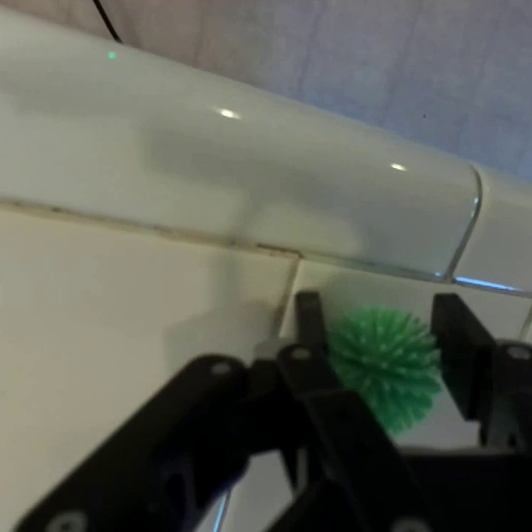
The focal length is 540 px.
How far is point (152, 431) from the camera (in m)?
0.099
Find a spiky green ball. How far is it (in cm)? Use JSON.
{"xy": [383, 349], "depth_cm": 15.6}
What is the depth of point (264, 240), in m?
0.158
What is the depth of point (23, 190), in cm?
12.8
